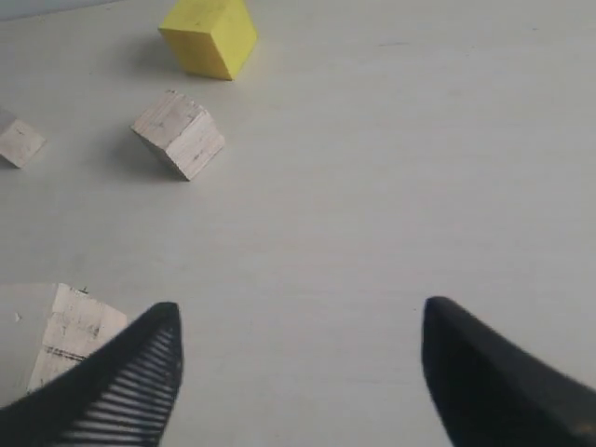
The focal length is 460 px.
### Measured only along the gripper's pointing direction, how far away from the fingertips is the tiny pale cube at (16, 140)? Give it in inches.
14.0

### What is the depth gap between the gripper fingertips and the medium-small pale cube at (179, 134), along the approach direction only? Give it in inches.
10.6

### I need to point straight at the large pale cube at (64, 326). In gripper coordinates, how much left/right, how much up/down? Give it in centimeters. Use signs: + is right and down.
[-14.5, 9.9]

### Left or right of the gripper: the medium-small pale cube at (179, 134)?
left

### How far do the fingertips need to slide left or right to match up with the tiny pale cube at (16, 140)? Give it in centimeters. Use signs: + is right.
-27.4

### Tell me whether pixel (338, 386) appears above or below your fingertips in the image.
Below

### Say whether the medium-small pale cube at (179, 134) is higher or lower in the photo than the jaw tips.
Higher

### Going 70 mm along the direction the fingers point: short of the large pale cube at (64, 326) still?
Yes

